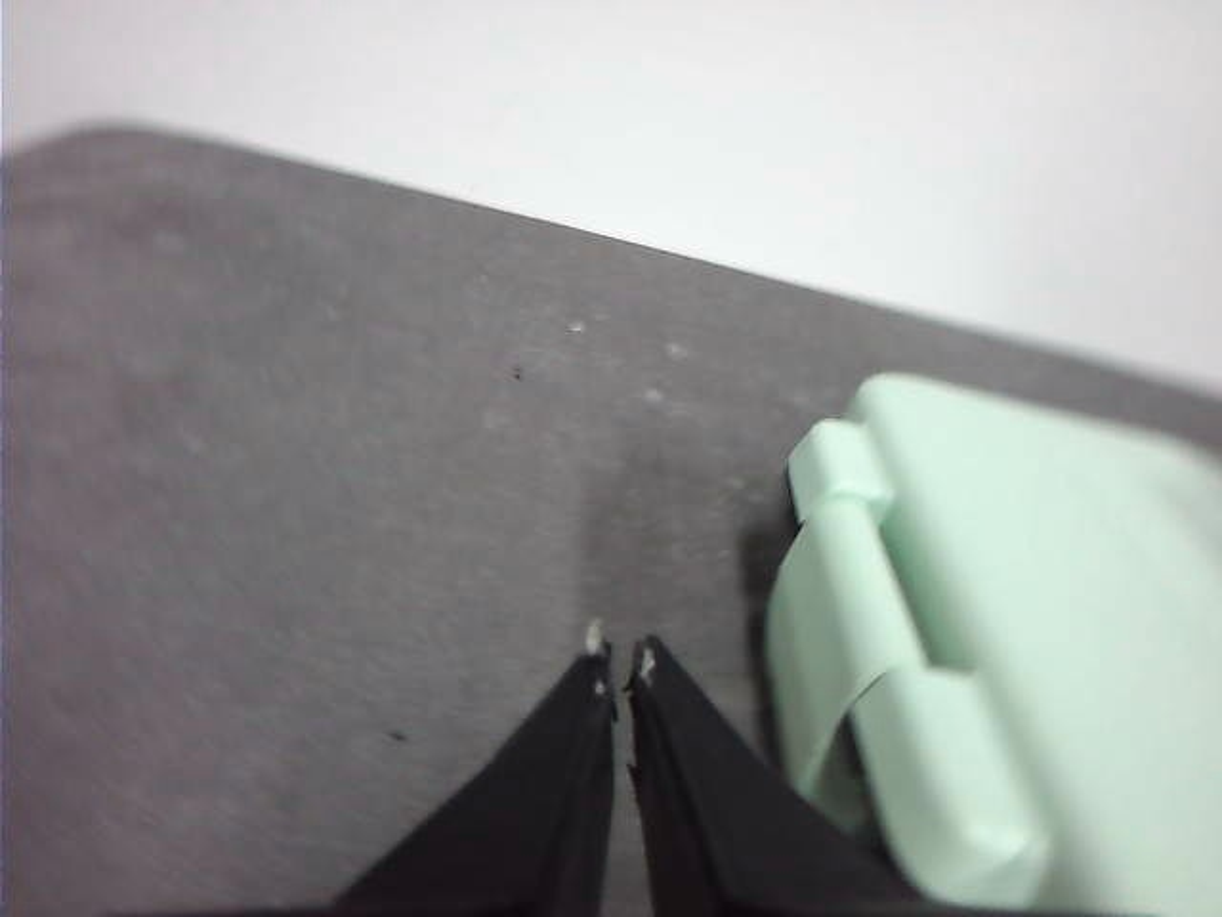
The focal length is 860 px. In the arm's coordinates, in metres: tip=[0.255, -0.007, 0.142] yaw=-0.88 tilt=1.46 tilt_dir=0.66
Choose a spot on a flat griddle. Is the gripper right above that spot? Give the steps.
Flat griddle: pixel (1011, 612)
Where the gripper would land: below the image
Error right in the image ≈ 0.113 m
Error up in the image ≈ 0.080 m
Image right, in the arm's axes = (cos(yaw), sin(yaw)) = (cos(-0.88), sin(-0.88)) = (0.637, -0.771)
Image up, in the arm's axes = (-sin(yaw), cos(yaw)) = (0.771, 0.637)
Move = error right × image right + error up × image up = 0.113 × (0.637, -0.771) + 0.080 × (0.771, 0.637) = (0.134, -0.036) m
Target = tip + move = (0.255, -0.007) + (0.134, -0.036) = (0.389, -0.043) m
Distance to move = √(0.134² + (-0.036)²) = 0.139 m
Lined up (within 0.02 m)? 0.139 ≥ 0.02, so no
